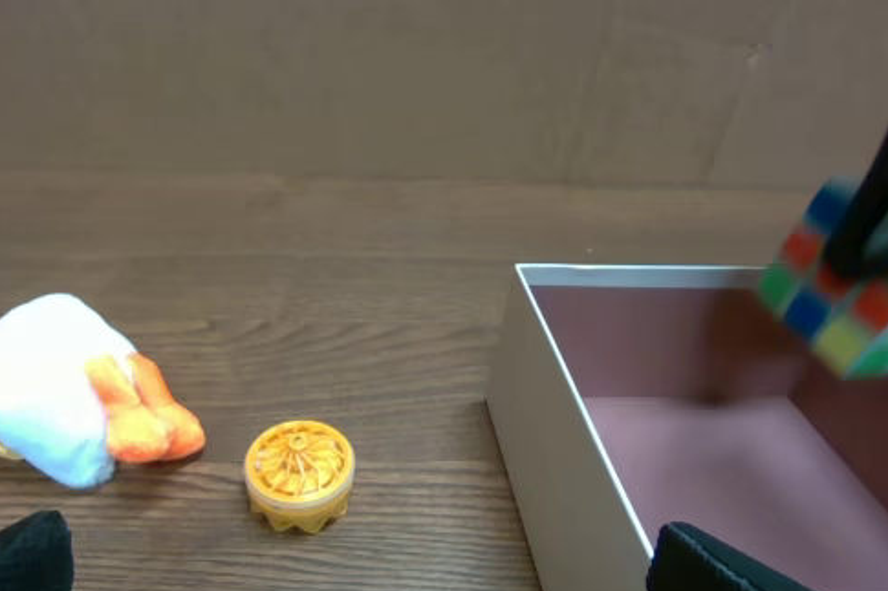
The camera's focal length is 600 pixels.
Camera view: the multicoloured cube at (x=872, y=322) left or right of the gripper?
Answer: right
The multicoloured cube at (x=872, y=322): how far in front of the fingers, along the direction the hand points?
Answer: ~13.1 centimeters
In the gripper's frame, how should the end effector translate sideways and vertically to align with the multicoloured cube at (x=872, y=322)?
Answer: 19.2 centimeters right; 2.2 centimeters down
